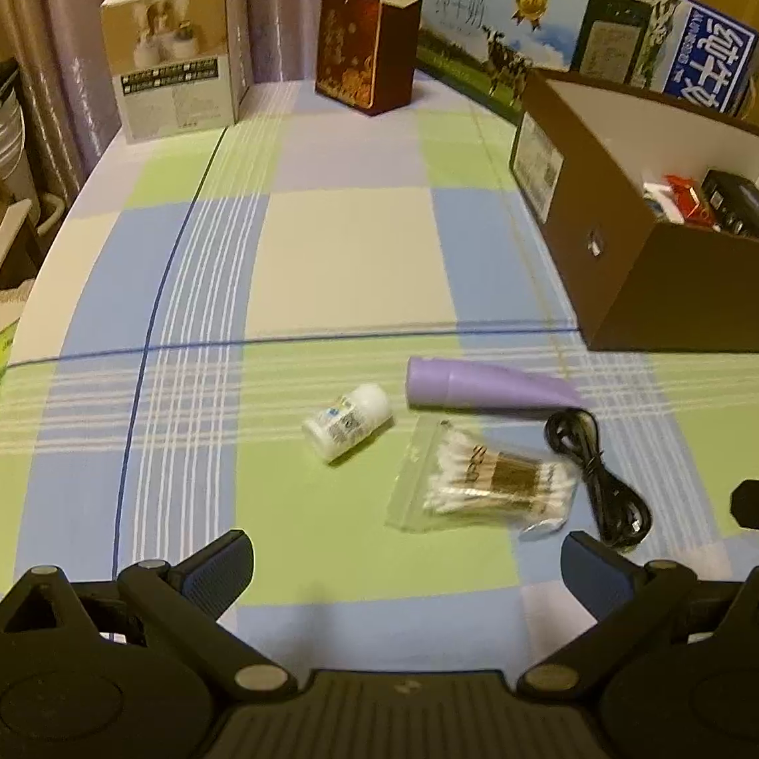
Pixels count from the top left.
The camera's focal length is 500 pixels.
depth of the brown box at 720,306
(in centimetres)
Approx. 30.4 centimetres

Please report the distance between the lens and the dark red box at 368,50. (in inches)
Approx. 16.7 inches

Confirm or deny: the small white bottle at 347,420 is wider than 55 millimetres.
No

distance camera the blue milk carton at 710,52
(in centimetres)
Approx. 40.2 centimetres

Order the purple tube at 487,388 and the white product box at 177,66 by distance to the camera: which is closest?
The purple tube

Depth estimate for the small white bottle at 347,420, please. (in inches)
Approx. 10.5 inches

